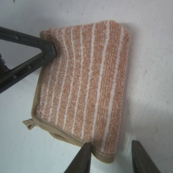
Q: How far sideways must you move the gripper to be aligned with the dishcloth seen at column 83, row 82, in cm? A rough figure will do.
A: It comes to 2 cm to the left.
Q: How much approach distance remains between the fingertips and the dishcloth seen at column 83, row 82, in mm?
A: 35 mm more.
